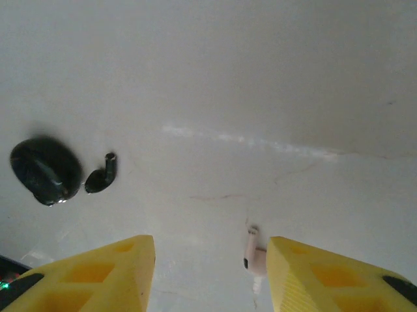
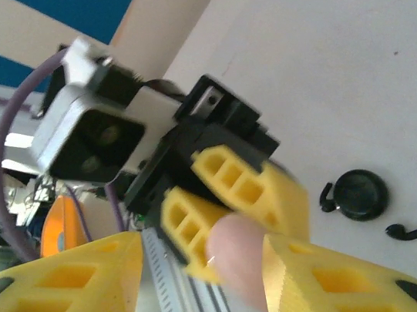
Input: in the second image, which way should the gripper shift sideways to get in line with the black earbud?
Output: Right
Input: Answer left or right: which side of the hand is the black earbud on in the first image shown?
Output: Left
